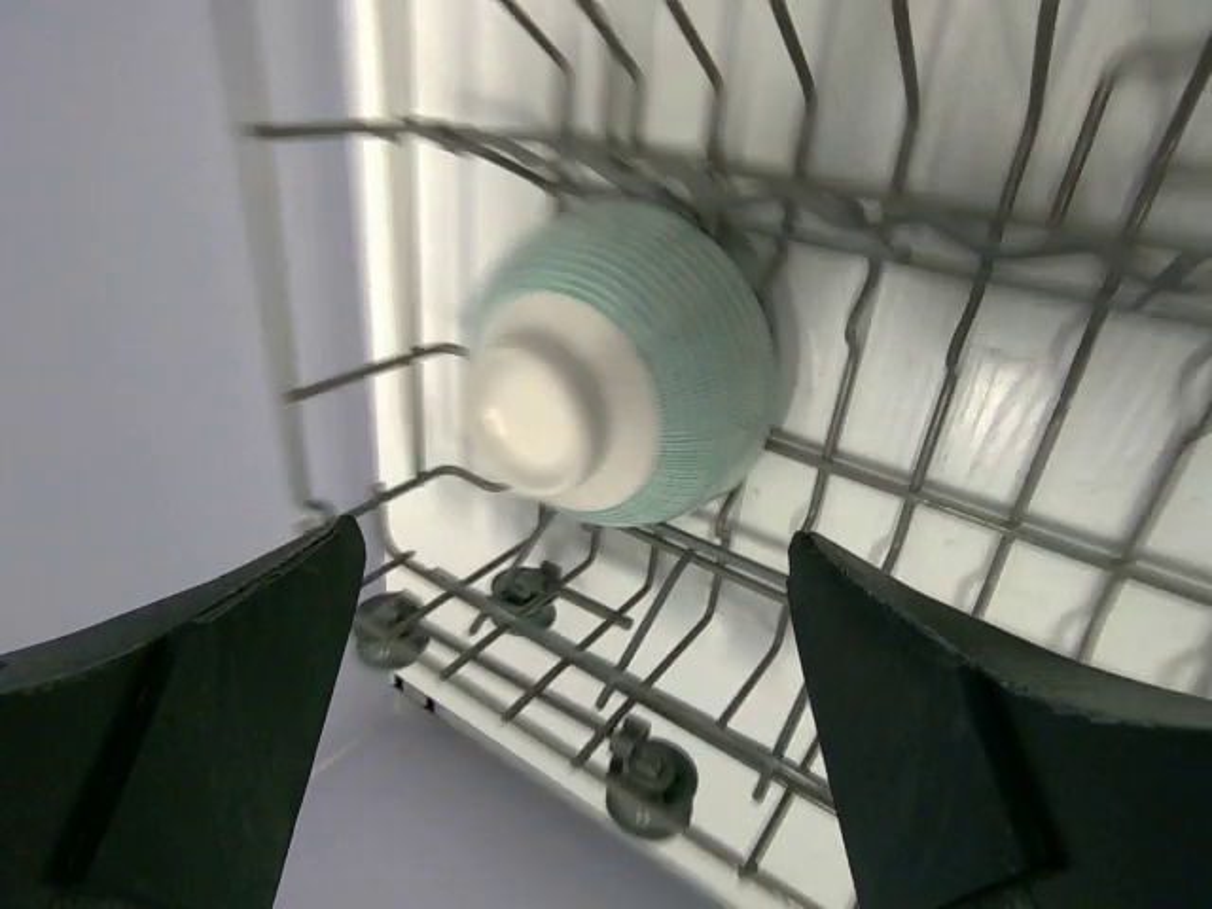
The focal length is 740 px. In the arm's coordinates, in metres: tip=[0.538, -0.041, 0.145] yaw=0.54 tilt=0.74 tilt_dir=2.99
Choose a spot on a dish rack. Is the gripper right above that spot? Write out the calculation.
Dish rack: at (991, 303)
Going straight down, the gripper lands at: (814, 381)
Gap right in the image ≈ 0.047 m
Gap up in the image ≈ 0.032 m
Image right, in the arm's axes = (cos(yaw), sin(yaw)) = (cos(0.54), sin(0.54)) = (0.858, 0.514)
Image up, in the arm's axes = (-sin(yaw), cos(yaw)) = (-0.514, 0.858)
Move = gap right × image right + gap up × image up = 0.047 × (0.858, 0.514) + 0.032 × (-0.514, 0.858) = (0.024, 0.052) m
Target = tip + move = (0.538, -0.041) + (0.024, 0.052) = (0.562, 0.011) m
Distance to move = √(0.024² + 0.052²) = 0.057 m
Lined up (within 0.02 m)? 0.057 ≥ 0.02, so no
